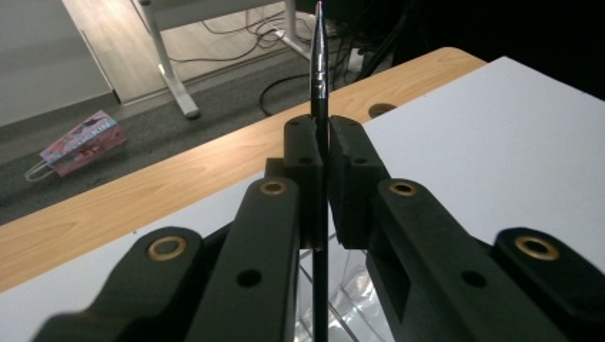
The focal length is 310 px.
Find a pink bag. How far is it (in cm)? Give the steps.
Location: (97, 134)
Edge pixels: (63, 136), (81, 165)
Size in pixels = √((81 − 63)² + (165 − 136)²) = 34 px
Real size ≈ 13.1 cm
Depth = focal length × real size ÷ size in pixels = 310 × 13.1 ÷ 34 = 119.4 cm
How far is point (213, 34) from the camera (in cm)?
198.8
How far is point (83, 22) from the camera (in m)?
2.11
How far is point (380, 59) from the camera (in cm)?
149.2
